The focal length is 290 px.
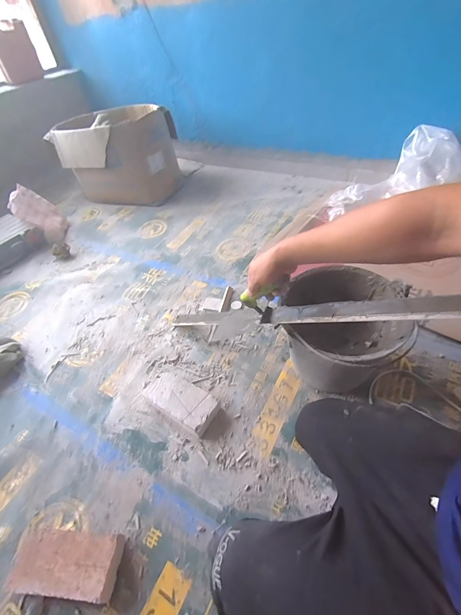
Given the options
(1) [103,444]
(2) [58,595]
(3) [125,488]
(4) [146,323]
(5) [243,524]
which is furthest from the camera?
(4) [146,323]

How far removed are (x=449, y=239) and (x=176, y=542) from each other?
758mm

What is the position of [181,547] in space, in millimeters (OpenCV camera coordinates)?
(-107, 518, 632)

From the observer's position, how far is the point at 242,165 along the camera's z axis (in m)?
1.86

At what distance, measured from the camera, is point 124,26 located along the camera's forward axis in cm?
155.0

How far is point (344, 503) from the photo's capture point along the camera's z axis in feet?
1.59

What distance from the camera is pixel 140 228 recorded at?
1.52 metres

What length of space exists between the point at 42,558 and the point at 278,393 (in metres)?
0.64

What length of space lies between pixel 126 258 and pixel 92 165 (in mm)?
610

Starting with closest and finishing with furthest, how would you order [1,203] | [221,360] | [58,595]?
[58,595]
[221,360]
[1,203]

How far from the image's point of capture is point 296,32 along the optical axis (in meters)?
1.39

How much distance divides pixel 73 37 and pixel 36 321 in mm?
1749

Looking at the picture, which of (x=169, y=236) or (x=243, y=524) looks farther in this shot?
(x=169, y=236)

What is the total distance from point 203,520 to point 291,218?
1282 mm

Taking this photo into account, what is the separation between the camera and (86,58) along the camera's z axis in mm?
1784

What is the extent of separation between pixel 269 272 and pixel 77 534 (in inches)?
27.12

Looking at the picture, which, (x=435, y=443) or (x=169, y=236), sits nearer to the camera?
(x=435, y=443)

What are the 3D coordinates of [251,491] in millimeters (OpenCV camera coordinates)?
(49, 433, 689)

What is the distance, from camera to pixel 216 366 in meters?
0.93

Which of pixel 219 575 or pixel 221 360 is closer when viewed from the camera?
pixel 219 575

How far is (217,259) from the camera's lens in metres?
1.28

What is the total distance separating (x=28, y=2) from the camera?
159.8 centimetres

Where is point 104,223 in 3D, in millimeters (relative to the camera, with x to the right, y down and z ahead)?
(-677, -450, 1570)
